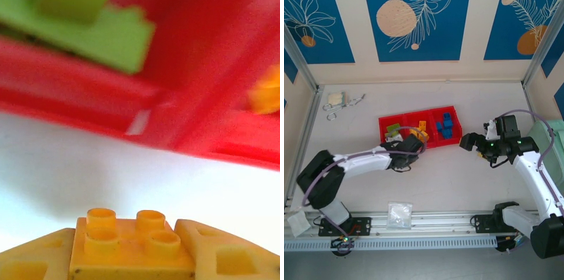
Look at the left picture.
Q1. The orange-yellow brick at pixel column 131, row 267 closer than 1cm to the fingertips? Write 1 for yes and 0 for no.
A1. 0

